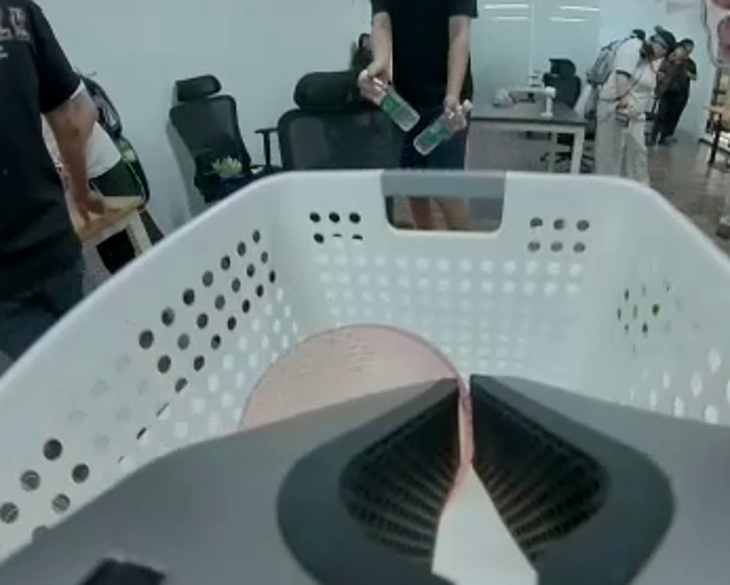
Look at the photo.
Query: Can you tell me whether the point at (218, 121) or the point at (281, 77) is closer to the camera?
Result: The point at (218, 121)
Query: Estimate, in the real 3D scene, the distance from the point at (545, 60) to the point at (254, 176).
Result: 4.55 m
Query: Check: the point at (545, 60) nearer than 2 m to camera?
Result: No
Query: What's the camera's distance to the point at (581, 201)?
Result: 0.26 m
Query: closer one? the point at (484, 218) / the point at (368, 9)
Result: The point at (484, 218)
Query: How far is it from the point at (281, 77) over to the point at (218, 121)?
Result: 1.02 m
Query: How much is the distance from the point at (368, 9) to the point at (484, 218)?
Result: 3.81 m
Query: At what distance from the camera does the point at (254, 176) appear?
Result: 2.21 m
